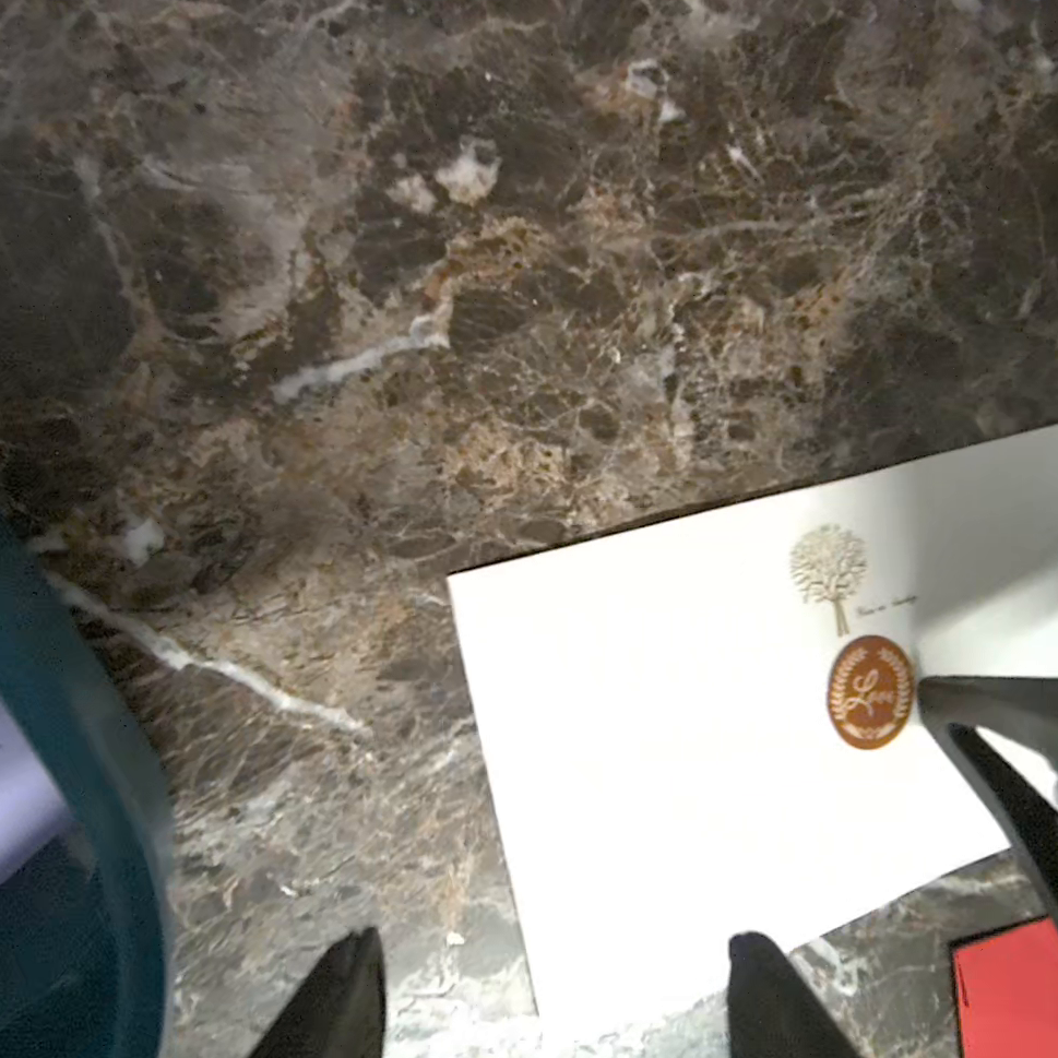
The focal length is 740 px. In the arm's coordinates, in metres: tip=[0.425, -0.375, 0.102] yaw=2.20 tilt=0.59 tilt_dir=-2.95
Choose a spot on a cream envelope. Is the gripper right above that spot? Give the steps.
Cream envelope: pixel (699, 817)
Where the gripper would land: (444, 800)
Error right in the picture ≈ 0.066 m
Error up in the picture ≈ -0.008 m
Picture right, in the arm's axes = (cos(yaw), sin(yaw)) = (cos(2.20), sin(2.20)) = (-0.589, 0.808)
Picture up, in the arm's axes = (-sin(yaw), cos(yaw)) = (-0.808, -0.589)
Move = error right * picture right + error up * picture up = 0.066 * (-0.589, 0.808) + (-0.008) * (-0.808, -0.589) = (-0.032, 0.058) m
New position = tip + move = (0.425, -0.375) + (-0.032, 0.058) = (0.393, -0.317) m
Distance to move = sqrt((-0.032)^2 + 0.058^2) = 0.066 m
Lined up (within 0.02 m)? 0.066 >= 0.02, so no
